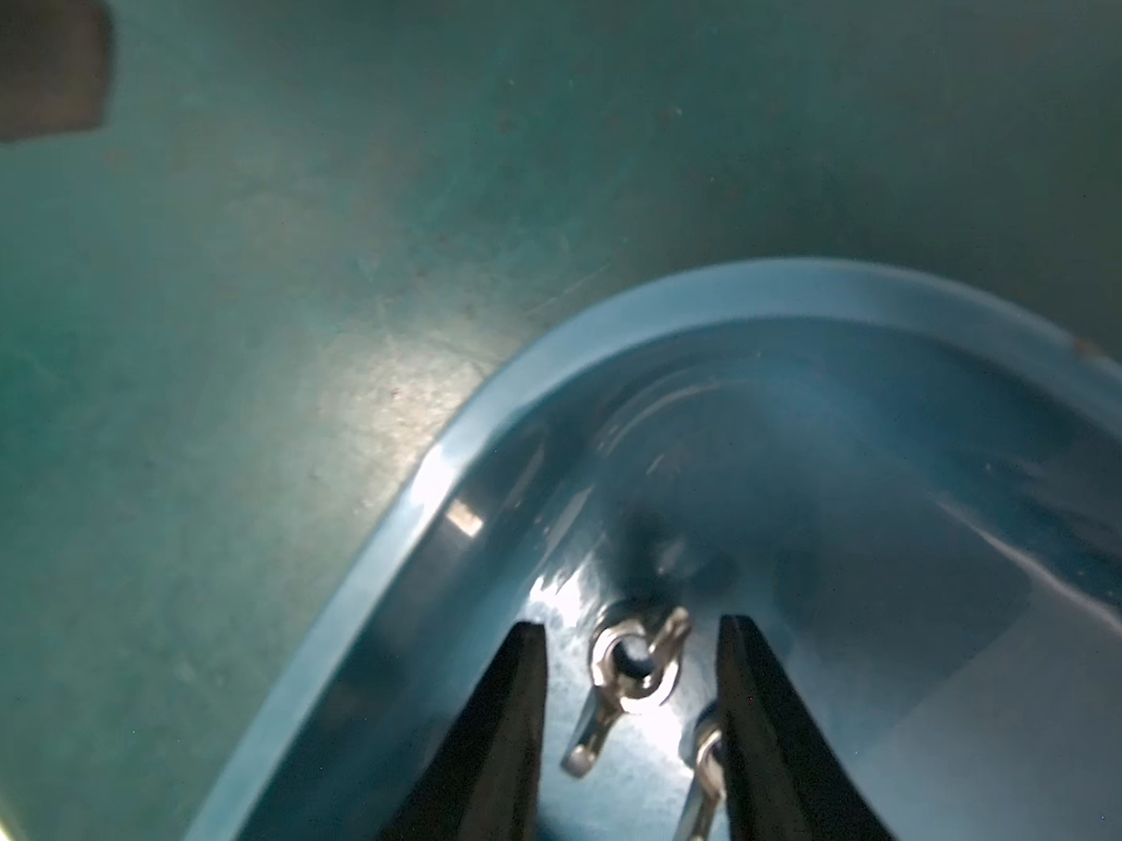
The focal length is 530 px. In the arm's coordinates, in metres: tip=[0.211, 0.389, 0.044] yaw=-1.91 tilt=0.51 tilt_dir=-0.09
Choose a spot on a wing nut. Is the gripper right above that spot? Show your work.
Wing nut: pixel (628, 664)
Where the gripper would land: (633, 600)
Error right in the picture: about 0.000 m
Error up in the picture: about -0.014 m
Picture right, in the arm's axes = (cos(yaw), sin(yaw)) = (cos(-1.91), sin(-1.91)) = (-0.333, -0.943)
Picture up, in the arm's axes = (-sin(yaw), cos(yaw)) = (0.943, -0.333)
Move = error right * picture right + error up * picture up = 0.000 * (-0.333, -0.943) + (-0.014) * (0.943, -0.333) = (-0.013, 0.005) m
New position = tip + move = (0.211, 0.389) + (-0.013, 0.005) = (0.198, 0.394) m
Length of the move = sqrt((-0.013)^2 + 0.005^2) = 0.014 m
Lined up (within 0.02 m)? 0.014 < 0.02, so yes
